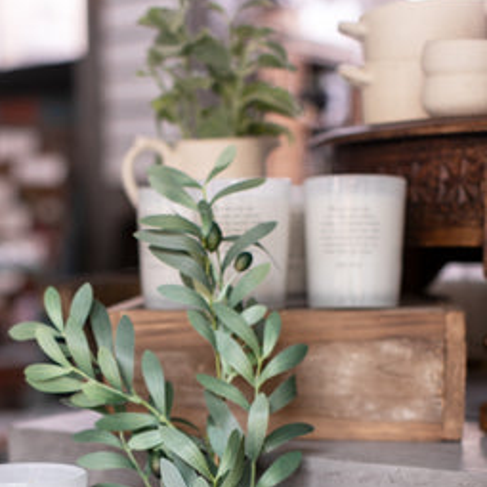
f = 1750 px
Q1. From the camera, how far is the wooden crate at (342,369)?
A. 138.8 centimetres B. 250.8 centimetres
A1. A. 138.8 centimetres

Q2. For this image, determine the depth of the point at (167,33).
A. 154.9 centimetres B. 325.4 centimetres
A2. A. 154.9 centimetres

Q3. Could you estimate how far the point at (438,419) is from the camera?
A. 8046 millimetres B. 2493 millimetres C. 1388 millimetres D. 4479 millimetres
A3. C. 1388 millimetres

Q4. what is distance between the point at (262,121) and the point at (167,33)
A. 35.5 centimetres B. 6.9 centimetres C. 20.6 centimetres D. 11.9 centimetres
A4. D. 11.9 centimetres

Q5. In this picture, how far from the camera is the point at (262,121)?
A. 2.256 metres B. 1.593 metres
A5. B. 1.593 metres

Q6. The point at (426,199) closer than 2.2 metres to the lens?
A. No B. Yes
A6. B. Yes

